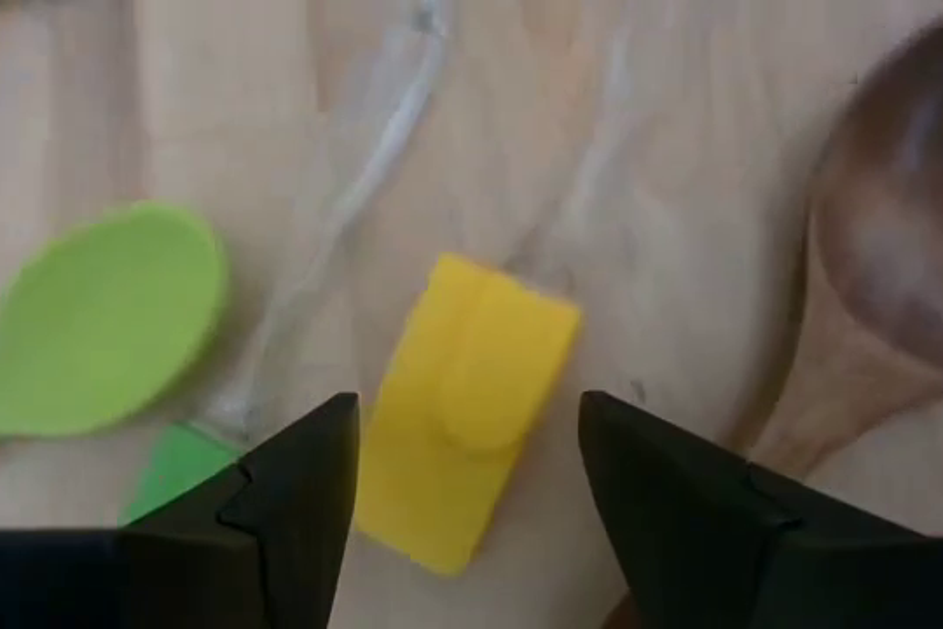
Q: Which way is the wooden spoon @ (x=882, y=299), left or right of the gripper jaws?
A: Right.
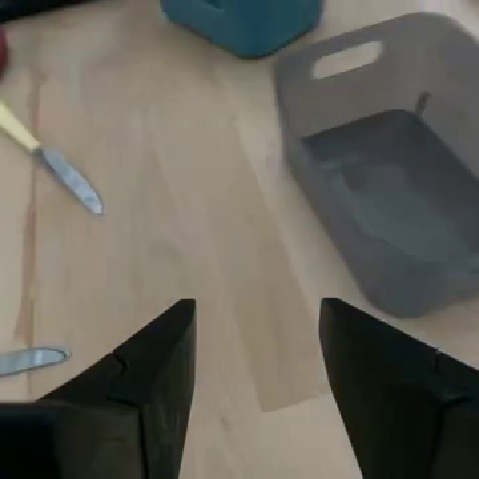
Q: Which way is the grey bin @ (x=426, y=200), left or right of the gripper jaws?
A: Right.
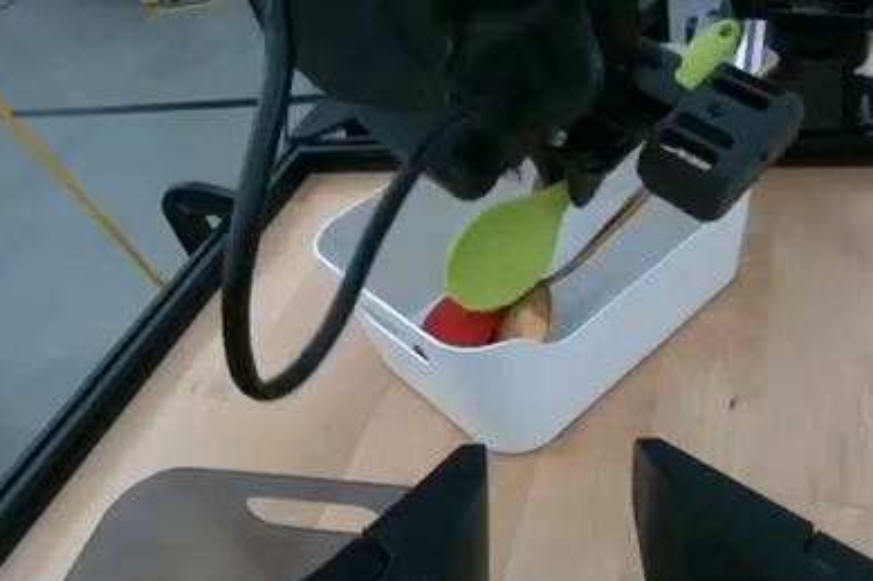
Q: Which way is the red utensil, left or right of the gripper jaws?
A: Left.
